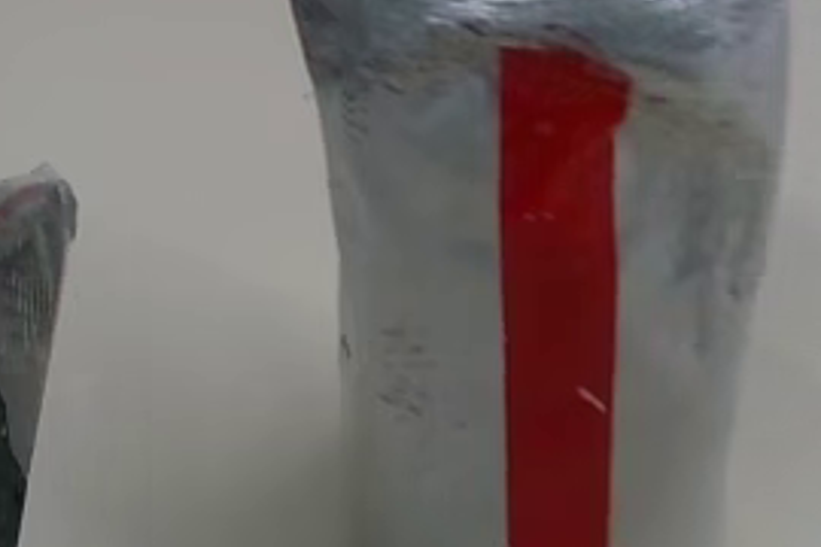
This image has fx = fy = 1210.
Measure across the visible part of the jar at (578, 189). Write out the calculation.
Real size ≈ 4.5 cm
Opposite edges: (332, 189), (773, 189)
Size in pixels = 773 - 332 = 441 px
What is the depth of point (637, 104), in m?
0.107
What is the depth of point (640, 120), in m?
0.108
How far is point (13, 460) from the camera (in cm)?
8.4
